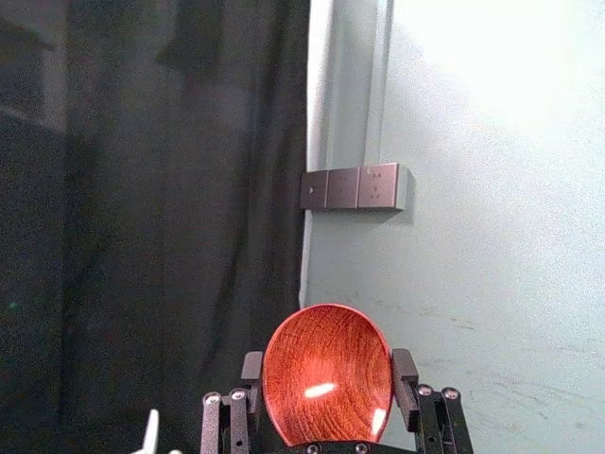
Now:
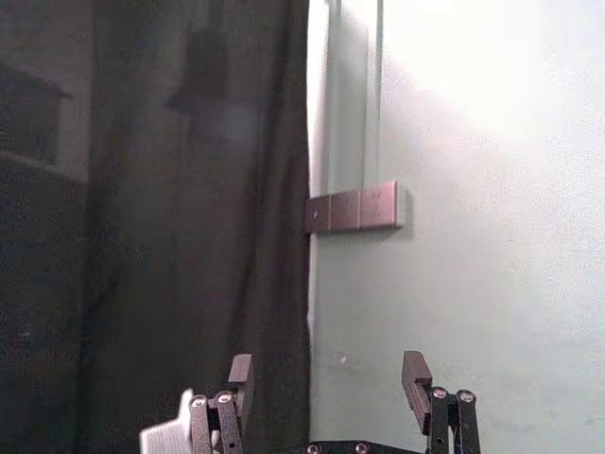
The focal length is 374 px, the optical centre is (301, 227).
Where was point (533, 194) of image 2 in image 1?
[543, 190]
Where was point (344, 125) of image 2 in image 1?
[347, 98]
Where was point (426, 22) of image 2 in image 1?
out of view
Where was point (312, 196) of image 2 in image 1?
[309, 169]
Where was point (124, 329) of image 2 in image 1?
[108, 305]
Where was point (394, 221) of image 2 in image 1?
[394, 205]
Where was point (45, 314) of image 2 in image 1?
[24, 289]
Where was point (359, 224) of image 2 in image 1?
[357, 204]
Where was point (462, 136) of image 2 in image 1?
[473, 121]
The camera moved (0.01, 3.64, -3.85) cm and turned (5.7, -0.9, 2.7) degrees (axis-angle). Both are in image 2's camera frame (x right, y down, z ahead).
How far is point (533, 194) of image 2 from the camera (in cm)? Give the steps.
Same point in image 1: (543, 190)
Lens distortion: small
Corrected for the turn = (543, 190) rotated by (-5.7, 0.9, -2.7) degrees = (549, 216)
Shift in y = 216 − 194 = 22 px
Pixels from centre = 216 − 227 = -11 px
Depth = (focal length × move down − pixels from centre × move ahead) ÷ shift = (374 × 3.64 − (-11) × (-3.85)) ÷ 22 = (1361.36 − 42.35) ÷ 22 = 1319.01 ÷ 22 = 60.0 cm
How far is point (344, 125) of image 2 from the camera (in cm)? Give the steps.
Same point in image 1: (347, 98)
Lens distortion: small
Corrected for the turn = (347, 98) rotated by (-5.7, 0.9, -2.7) degrees = (346, 136)
Shift in y = 136 − 125 = 11 px
Pixels from centre = 136 − 227 = -91 px
Depth = (focal length × move down − pixels from centre × move ahead) ÷ shift = (374 × 3.64 − (-91) × (-3.85)) ÷ 11 = (1361.36 − 350.35) ÷ 11 = 1011.01 ÷ 11 = 91.9 cm
